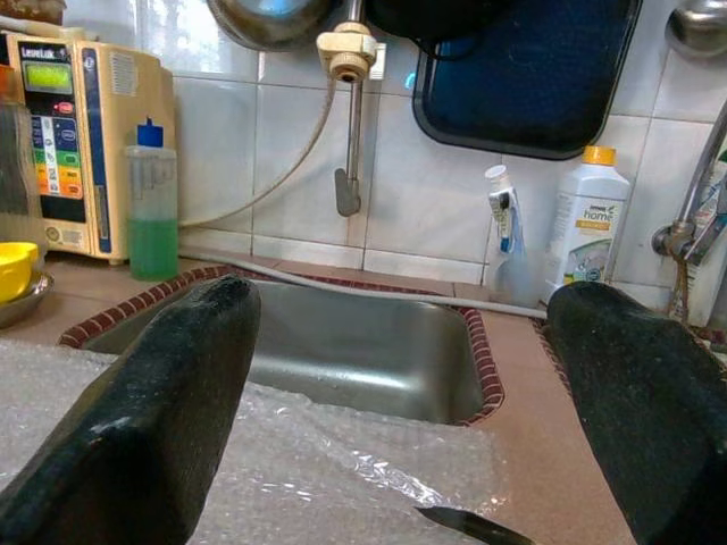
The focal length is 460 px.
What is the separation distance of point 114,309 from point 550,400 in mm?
459

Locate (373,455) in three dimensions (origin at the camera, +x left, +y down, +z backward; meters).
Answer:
(-0.006, 0.118, -0.279)

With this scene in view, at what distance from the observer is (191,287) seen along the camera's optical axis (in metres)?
0.641

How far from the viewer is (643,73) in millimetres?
613

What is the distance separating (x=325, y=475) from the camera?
0.853ft

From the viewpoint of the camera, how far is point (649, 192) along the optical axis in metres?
0.647

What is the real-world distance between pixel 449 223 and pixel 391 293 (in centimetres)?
15.1

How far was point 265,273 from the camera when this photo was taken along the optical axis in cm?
68.0

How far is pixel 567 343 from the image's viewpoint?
9.6cm

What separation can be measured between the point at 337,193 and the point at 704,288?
1.685ft

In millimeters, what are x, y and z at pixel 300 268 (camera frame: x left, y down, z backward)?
(101, 5, -718)

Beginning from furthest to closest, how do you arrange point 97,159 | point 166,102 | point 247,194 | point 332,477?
point 247,194
point 166,102
point 97,159
point 332,477

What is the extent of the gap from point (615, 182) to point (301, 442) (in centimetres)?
52.0

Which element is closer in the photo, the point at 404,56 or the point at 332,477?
the point at 332,477

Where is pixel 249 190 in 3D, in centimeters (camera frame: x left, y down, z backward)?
(18.6, -12.1, -73.5)

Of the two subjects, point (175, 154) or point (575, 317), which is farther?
point (175, 154)

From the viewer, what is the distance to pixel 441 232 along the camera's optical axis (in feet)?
2.324

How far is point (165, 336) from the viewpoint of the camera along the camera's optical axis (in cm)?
6.8

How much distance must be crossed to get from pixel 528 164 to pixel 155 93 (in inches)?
21.13

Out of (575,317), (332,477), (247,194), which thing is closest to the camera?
(575,317)

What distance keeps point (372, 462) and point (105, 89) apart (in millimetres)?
529

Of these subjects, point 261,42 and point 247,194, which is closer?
point 261,42

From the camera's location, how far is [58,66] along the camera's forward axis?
54.3cm
